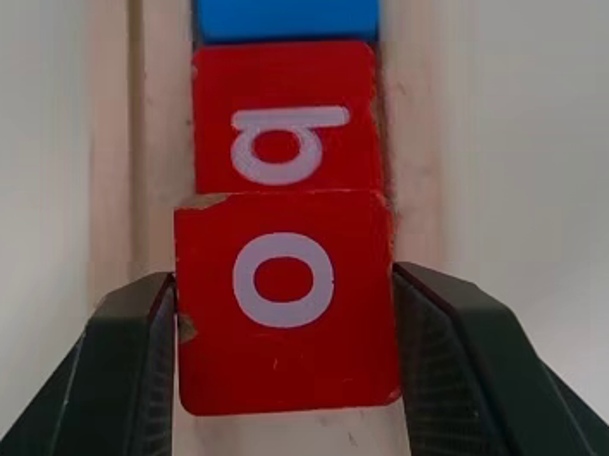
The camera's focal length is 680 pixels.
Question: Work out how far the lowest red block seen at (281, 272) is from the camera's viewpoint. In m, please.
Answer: Around 0.097 m.

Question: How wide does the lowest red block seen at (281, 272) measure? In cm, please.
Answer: It's about 3.0 cm across.

